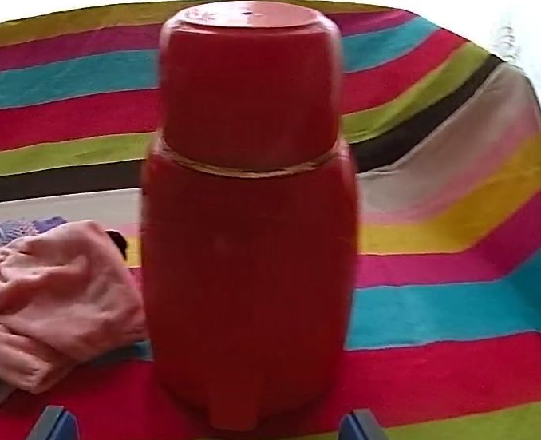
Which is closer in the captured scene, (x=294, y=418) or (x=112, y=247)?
(x=294, y=418)

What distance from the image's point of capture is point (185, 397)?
0.957 feet

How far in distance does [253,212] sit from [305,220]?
25 millimetres

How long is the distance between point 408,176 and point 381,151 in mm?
48

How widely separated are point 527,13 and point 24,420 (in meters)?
0.887

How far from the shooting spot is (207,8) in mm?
226

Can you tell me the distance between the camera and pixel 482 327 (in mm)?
366

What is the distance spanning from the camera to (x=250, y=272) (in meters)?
0.229

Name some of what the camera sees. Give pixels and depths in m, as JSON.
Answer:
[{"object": "red flask", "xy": [248, 220], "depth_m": 0.219}, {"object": "striped cloth", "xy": [458, 363], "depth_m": 0.337}]

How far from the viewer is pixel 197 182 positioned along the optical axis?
220 millimetres

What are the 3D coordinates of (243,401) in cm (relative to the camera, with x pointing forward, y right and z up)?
(26.9, -1.4, -10.3)

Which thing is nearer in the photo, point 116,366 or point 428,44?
point 116,366

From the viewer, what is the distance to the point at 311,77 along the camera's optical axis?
20.6cm

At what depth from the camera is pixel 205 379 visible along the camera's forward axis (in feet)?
0.877

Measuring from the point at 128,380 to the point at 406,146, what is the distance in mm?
373

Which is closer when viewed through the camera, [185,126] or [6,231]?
[185,126]

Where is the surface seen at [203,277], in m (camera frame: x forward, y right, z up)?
(0.235, -0.032, -0.027)

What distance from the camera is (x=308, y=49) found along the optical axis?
7.89 inches
